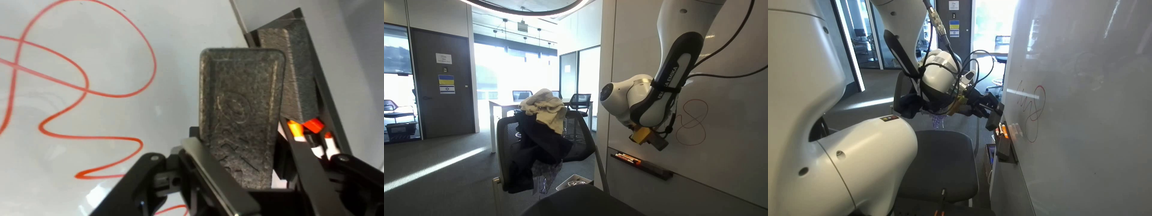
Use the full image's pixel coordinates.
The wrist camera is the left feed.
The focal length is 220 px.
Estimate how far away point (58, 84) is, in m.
0.20
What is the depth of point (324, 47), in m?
0.42
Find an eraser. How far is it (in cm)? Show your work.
Position in the image: (240, 105)
Opposite edges: (199, 117), (277, 118)
Size in pixels = sqrt((277 - 199)^2 + (118 - 117)^2) = 78 px
Physical size ≈ 4.9 cm
Depth = focal length * physical size / size in pixels = 220 * 4.9 / 78 = 13.8 cm
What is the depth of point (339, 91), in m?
0.43
